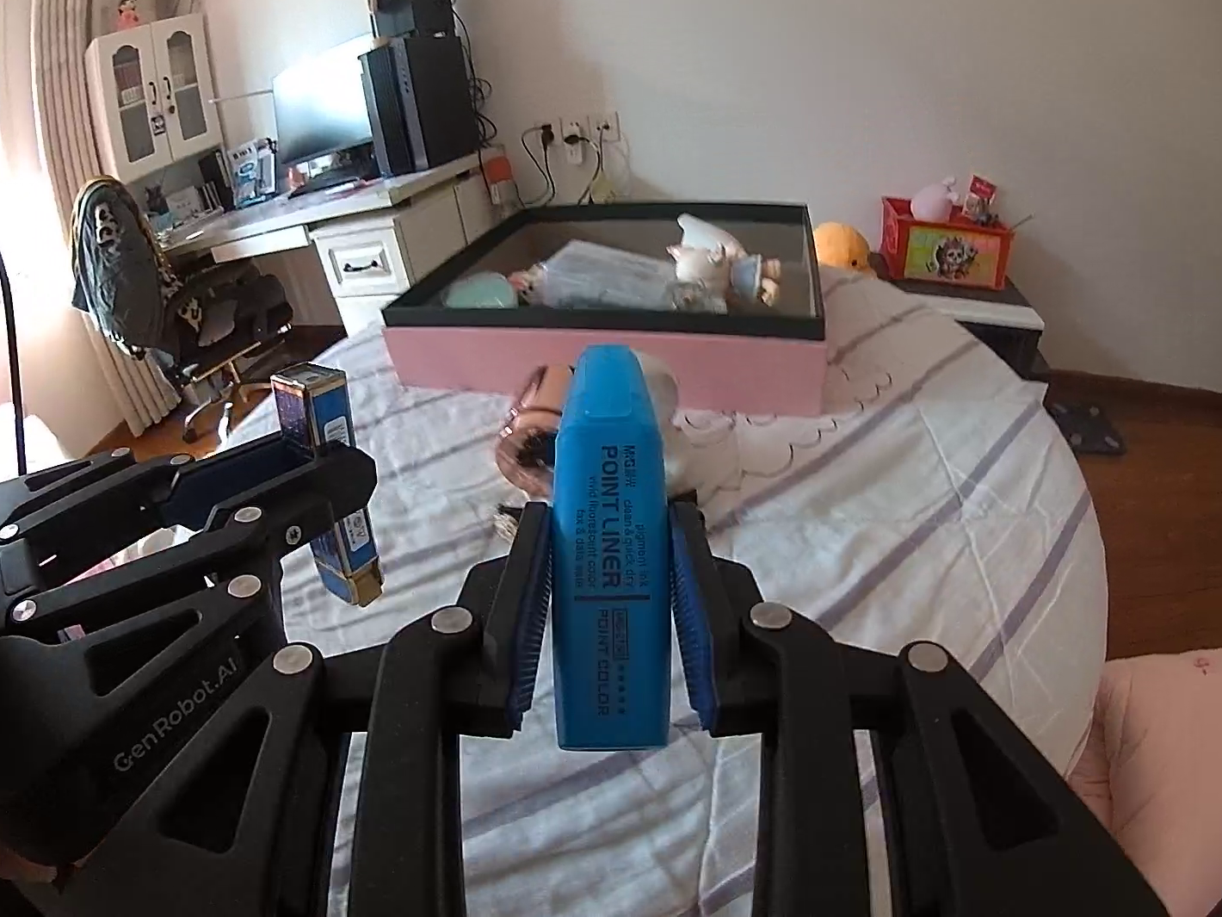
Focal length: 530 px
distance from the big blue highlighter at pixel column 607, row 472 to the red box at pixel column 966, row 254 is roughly 134 centimeters
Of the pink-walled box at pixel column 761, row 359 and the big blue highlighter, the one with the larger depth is the pink-walled box.
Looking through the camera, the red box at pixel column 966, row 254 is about 105 centimeters away.
